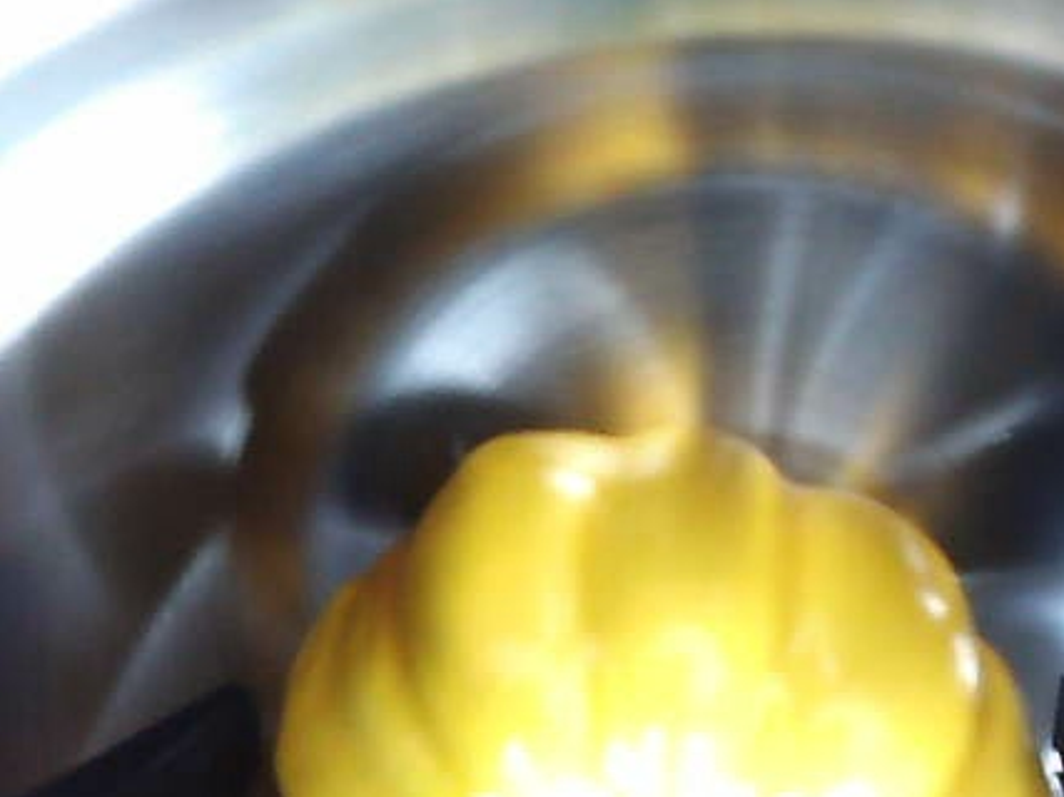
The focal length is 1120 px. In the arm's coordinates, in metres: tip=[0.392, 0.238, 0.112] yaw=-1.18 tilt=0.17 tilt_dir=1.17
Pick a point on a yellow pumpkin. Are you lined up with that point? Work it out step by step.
Yellow pumpkin: pixel (661, 681)
Spot straight below the gripper: (664, 719)
Gap right in the image ~ 0.003 m
Gap up in the image ~ 0.020 m
Image right, in the arm's axes = (cos(yaw), sin(yaw)) = (cos(-1.18), sin(-1.18)) = (0.381, -0.925)
Image up, in the arm's axes = (-sin(yaw), cos(yaw)) = (0.925, 0.381)
Move = gap right * image right + gap up * image up = 0.003 * (0.381, -0.925) + 0.020 * (0.925, 0.381) = (0.020, 0.005) m
New position = tip + move = (0.392, 0.238) + (0.020, 0.005) = (0.412, 0.243) m
Length of the move = sqrt(0.020**2 + 0.005**2) = 0.021 m
Lined up (within 0.02 m)? 0.021 >= 0.02, so no
